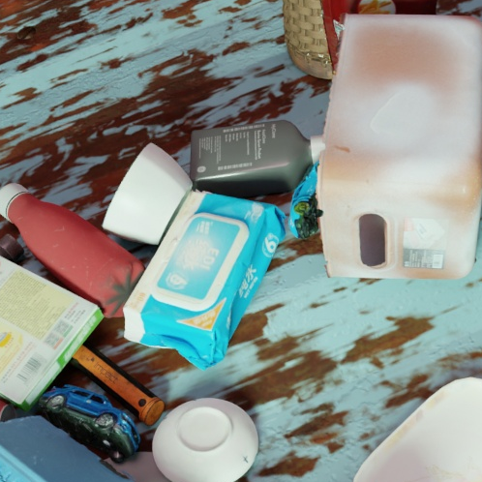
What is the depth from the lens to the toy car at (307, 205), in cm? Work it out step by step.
Opposite edges: (315, 162), (305, 238)
True span parallel to the image plane ≈ 8.7 cm
Span in the image = sqrt((315 - 305)^2 + (238 - 162)^2) = 77 px
Focal length ≈ 890 px
Distance = focal length * true span / span in the image = 890 * 8.7 / 77 = 100.6 cm
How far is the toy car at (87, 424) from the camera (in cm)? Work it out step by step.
Opposite edges: (45, 392), (136, 453)
True span parallel to the image plane ≈ 11.0 cm
Span in the image = sqrt((136 - 45)^2 + (453 - 392)^2) = 110 px
Distance = focal length * true span / span in the image = 890 * 11.0 / 110 = 89.0 cm
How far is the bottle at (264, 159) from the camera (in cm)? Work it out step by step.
Opposite edges: (189, 164), (323, 147)
True span parallel to the image plane ≈ 16.0 cm
Span in the image = sqrt((323 - 189)^2 + (164 - 147)^2) = 135 px
Distance = focal length * true span / span in the image = 890 * 16.0 / 135 = 105.5 cm
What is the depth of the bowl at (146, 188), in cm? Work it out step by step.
Opposite edges: (172, 156), (125, 239)
True span parallel to the image plane ≈ 10.9 cm
Span in the image = sqrt((172 - 125)^2 + (239 - 156)^2) = 95 px
Distance = focal length * true span / span in the image = 890 * 10.9 / 95 = 102.1 cm
